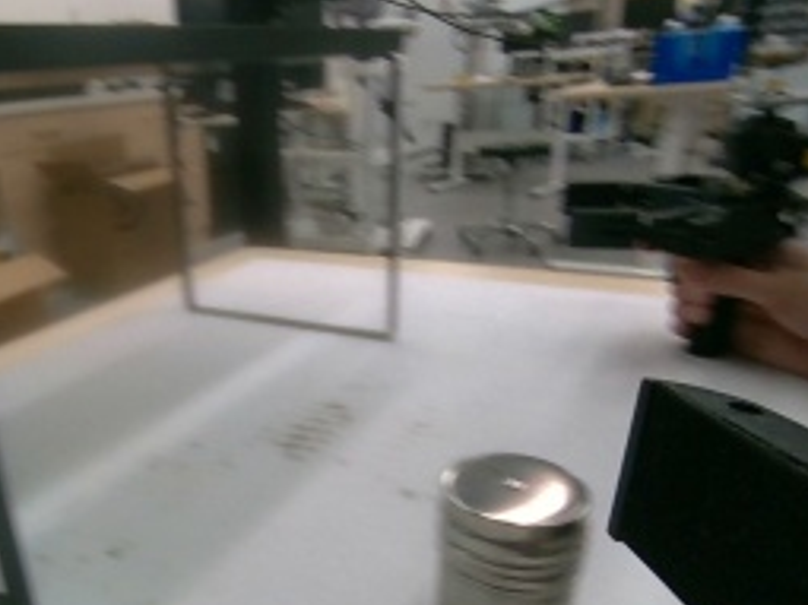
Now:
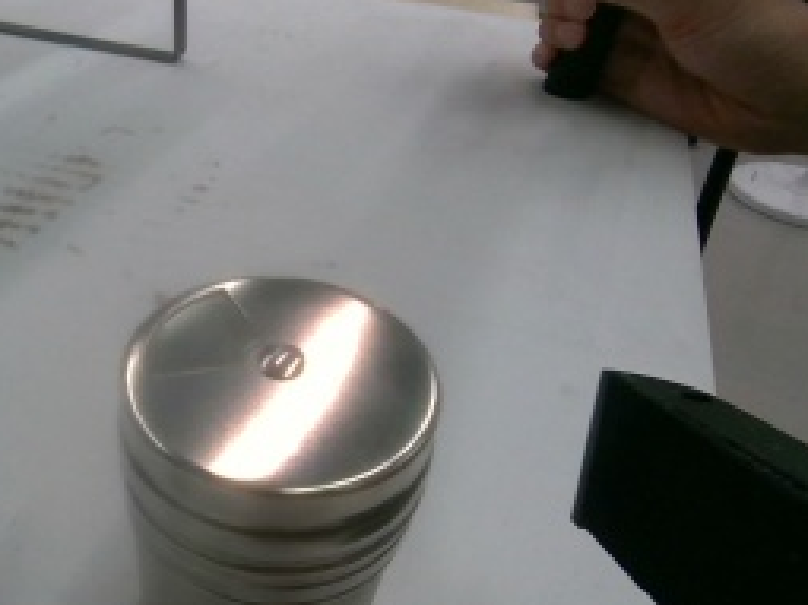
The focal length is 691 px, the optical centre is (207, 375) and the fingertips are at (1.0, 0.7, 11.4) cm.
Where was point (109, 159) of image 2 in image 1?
[354, 406]
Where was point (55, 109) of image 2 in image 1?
[309, 373]
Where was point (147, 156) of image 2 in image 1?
[380, 403]
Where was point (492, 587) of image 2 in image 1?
out of view
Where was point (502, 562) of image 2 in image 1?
out of view
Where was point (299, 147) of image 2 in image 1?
[490, 396]
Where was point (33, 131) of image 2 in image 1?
[298, 387]
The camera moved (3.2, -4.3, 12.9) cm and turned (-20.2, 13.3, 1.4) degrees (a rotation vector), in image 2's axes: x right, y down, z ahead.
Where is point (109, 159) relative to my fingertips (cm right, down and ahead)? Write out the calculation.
In image 1: (354, 406)
Lens distortion: small
Corrected for the turn = (354, 406) rotated by (20.2, -13.3, -1.4) degrees = (191, 155)
Parallax in x = 191 − 109 = 82 px
Pixels from centre = 191 − 207 = -16 px
Depth = (focal length × move right − pixels from centre × move ahead) ÷ parallax = (691 × 3.2 − (-16) × 12.9) ÷ 82 = (2211.2 − (-206.4)) ÷ 82 = 2417.6 ÷ 82 = 29.5 cm
Right of the camera = (x − centre x) × depth ÷ focal length = (109 − 207) × 29.5 ÷ 691 = -4.2 cm
Down from the camera = (y − centre y) × depth ÷ focal length = (159 − 375) × 29.5 ÷ 691 = -9.2 cm
From the fingertips = (right, down, depth) − fingertips = (-4.2, -9.2, 29.5) − (1.0, 0.7, 11.4) = (-5.2, -9.9, 18.1) cm
Between the fingers? no
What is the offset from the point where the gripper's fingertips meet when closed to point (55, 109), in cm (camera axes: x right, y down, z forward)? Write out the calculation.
In image 1: (309, 373)
Lens distortion: small
Corrected for the turn = (309, 373) rotated by (20.2, -13.3, -1.4) degrees = (144, 118)
Parallax in x = 144 − 55 = 89 px
Pixels from centre = 144 − 207 = -63 px
Depth = (focal length × move right − pixels from centre × move ahead) ÷ parallax = (691 × 3.2 − (-63) × 12.9) ÷ 89 = (2211.2 − (-812.7)) ÷ 89 = 3023.9 ÷ 89 = 34.0 cm
Right of the camera ≈ -7.5 cm
Down from the camera ≈ -13.2 cm
From the fingertips = (right, down, depth) − fingertips = (-7.5, -13.2, 34.0) − (1.0, 0.7, 11.4) = (-8.5, -13.9, 22.6) cm
Between the fingers? no
